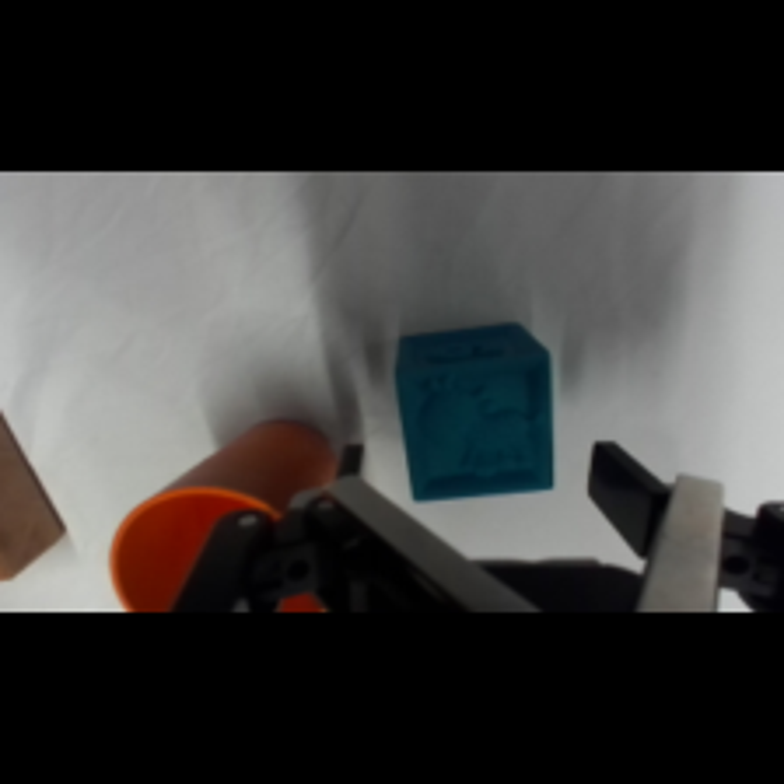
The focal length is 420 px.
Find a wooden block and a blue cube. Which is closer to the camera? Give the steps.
Wooden block: pixel (29, 523), depth ~ 21.9 cm
Blue cube: pixel (474, 404), depth ~ 15.1 cm
Compare the depths: 15.1 < 21.9
Closer: blue cube
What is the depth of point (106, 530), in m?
0.236
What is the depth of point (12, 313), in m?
0.200
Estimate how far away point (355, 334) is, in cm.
19.3
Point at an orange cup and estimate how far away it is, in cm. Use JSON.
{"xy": [155, 547], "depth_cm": 16.3}
